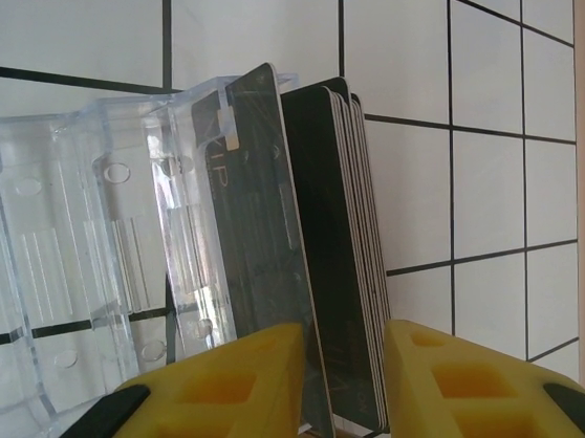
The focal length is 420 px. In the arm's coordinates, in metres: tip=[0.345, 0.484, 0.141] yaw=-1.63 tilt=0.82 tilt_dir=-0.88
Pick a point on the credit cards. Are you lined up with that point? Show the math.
Credit cards: at (337, 250)
Going straight down, the gripper lands at: (314, 332)
Gap right in the image ≈ 0.002 m
Gap up in the image ≈ 0.020 m
Image right, in the arm's axes = (cos(yaw), sin(yaw)) = (cos(-1.63), sin(-1.63)) = (-0.059, -0.998)
Image up, in the arm's axes = (-sin(yaw), cos(yaw)) = (0.998, -0.059)
Move = gap right × image right + gap up × image up = 0.002 × (-0.059, -0.998) + 0.020 × (0.998, -0.059) = (0.020, -0.003) m
New position = tip + move = (0.345, 0.484) + (0.020, -0.003) = (0.365, 0.481) m
Length of the move = √(0.020² + (-0.003)²) = 0.02022 m
Lined up (within 0.02 m)? 0.02022 ≥ 0.02, so no
